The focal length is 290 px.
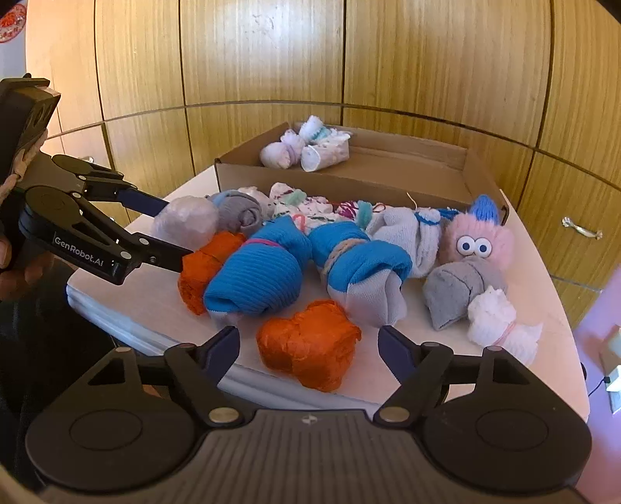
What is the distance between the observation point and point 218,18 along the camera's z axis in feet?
1.22

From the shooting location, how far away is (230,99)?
18.71 inches

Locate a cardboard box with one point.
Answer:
(388, 182)

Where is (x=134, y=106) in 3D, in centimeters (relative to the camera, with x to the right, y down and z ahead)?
(-41.7, -35.8, 54.0)

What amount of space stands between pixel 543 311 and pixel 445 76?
35.0cm

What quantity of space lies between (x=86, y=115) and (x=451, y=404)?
974 millimetres

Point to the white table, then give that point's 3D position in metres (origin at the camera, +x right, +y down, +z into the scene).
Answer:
(547,334), at (0.188, 0.063, 0.159)

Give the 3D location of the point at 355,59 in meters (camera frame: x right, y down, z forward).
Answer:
(0.075, -0.298, 0.367)

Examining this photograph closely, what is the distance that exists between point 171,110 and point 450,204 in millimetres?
581

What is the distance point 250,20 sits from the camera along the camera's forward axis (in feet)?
1.20

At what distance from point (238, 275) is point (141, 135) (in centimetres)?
63.9

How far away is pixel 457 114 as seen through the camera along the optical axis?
36.2cm

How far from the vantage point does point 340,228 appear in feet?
0.67

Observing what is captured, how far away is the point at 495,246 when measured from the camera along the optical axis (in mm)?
191

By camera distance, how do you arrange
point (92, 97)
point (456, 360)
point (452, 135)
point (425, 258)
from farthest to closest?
point (92, 97), point (452, 135), point (425, 258), point (456, 360)

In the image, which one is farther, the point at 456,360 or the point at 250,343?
the point at 250,343

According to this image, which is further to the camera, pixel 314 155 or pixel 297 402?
pixel 314 155

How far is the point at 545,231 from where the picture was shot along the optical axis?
1.289 feet

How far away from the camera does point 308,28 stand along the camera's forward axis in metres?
0.35
